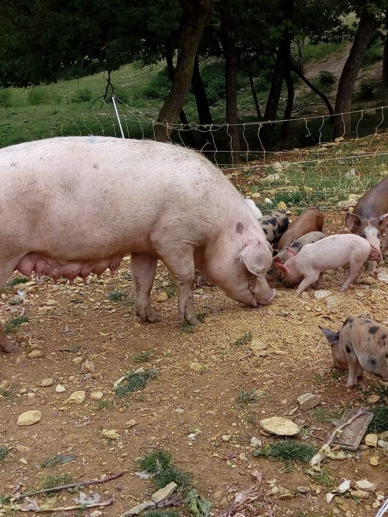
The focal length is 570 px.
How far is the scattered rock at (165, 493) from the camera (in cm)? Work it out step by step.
Edge pixels: (151, 501), (177, 485)
Physical span ≈ 18.3 cm
Apparent span = √((177 - 151)² + (501 - 485)²) = 31 px
Depth = focal length × physical span / apparent span = 570 × 18.3 / 31 = 336.5 cm
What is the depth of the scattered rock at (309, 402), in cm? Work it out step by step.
Edge pixels: (296, 401), (321, 401)
Physical span ≈ 18.5 cm
Apparent span = 321 - 296 = 25 px
Depth = focal length × physical span / apparent span = 570 × 18.5 / 25 = 421.8 cm
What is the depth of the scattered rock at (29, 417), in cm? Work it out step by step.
Edge pixels: (16, 420), (41, 415)
Physical span ≈ 19.5 cm
Apparent span = √((41 - 16)² + (420 - 415)²) = 25 px
Depth = focal length × physical span / apparent span = 570 × 19.5 / 25 = 444.6 cm
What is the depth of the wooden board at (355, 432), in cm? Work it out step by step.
Edge pixels: (360, 409), (344, 449)
Physical span ≈ 29.0 cm
Apparent span = √((360 - 344)² + (449 - 409)²) = 43 px
Depth = focal length × physical span / apparent span = 570 × 29.0 / 43 = 384.4 cm
